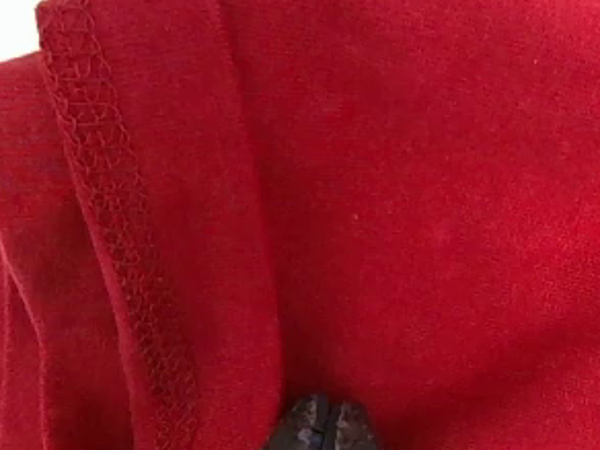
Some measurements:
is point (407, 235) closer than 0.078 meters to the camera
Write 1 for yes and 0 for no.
0
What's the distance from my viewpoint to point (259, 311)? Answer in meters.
0.133
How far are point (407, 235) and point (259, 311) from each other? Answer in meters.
0.027
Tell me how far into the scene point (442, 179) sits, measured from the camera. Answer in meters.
0.130
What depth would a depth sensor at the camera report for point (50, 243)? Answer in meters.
0.131
